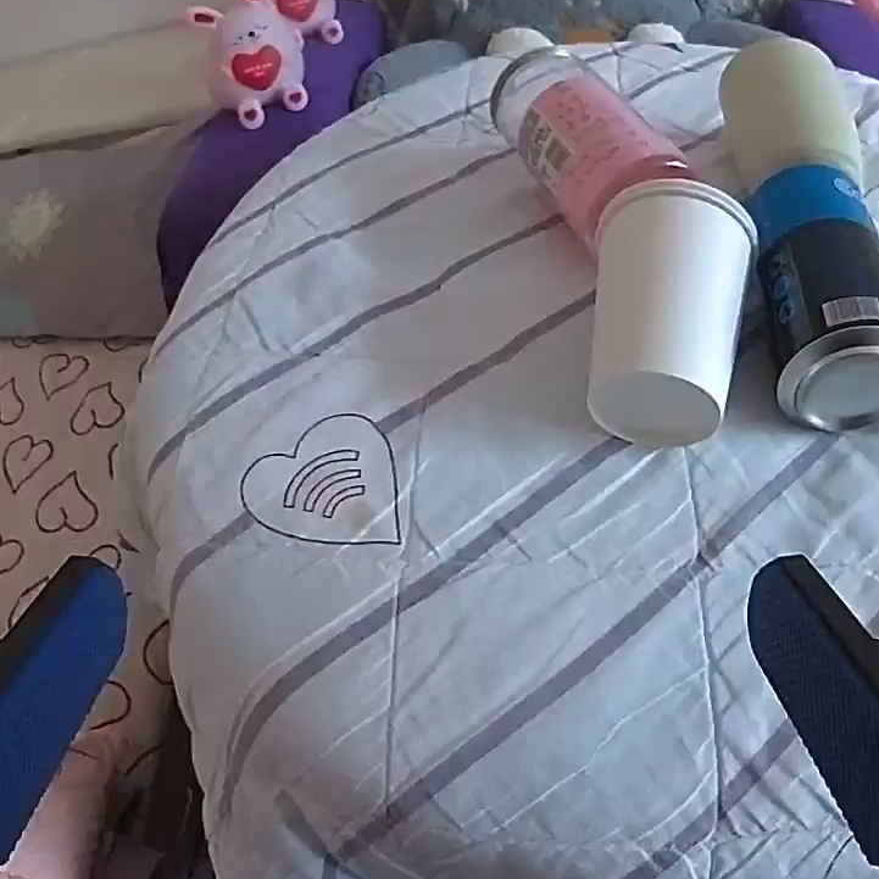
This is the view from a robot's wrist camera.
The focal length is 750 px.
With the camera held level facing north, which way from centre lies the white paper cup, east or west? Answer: east
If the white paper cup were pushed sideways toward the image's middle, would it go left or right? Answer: left
